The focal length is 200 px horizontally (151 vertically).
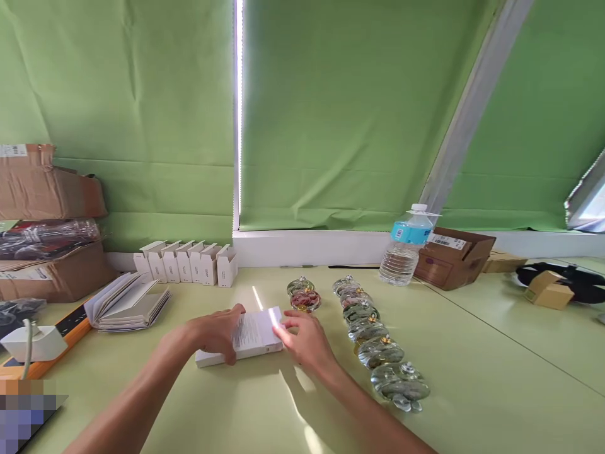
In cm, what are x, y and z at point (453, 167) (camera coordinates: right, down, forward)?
(50.1, -26.8, 73.5)

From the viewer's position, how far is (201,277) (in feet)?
1.72

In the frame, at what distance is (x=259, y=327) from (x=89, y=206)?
58.9cm

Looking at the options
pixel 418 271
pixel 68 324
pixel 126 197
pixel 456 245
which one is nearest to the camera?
pixel 68 324

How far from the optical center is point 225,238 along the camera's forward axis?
57.3cm

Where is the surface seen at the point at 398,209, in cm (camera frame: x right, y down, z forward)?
(36.7, -9.4, 82.9)

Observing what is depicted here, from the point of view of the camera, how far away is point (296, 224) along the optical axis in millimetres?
736

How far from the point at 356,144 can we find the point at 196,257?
2.238ft

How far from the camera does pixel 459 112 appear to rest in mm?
659

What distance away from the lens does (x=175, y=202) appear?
53.5 cm

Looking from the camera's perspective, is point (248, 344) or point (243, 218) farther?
point (243, 218)

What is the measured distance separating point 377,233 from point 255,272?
1.516 feet

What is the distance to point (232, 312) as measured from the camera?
0.34 metres

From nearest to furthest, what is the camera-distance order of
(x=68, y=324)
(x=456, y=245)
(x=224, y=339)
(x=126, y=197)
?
(x=224, y=339) → (x=68, y=324) → (x=126, y=197) → (x=456, y=245)

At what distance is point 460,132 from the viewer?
26.94 inches

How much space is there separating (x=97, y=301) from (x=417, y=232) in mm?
744

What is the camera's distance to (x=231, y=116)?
0.47 metres

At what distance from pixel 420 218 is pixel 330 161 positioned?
358 millimetres

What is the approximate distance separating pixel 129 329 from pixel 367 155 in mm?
894

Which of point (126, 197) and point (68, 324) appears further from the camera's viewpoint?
point (126, 197)

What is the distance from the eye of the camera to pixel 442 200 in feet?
2.65

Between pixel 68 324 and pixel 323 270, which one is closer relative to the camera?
pixel 68 324

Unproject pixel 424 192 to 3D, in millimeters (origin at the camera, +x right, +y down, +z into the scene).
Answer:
(439, -169, 785)
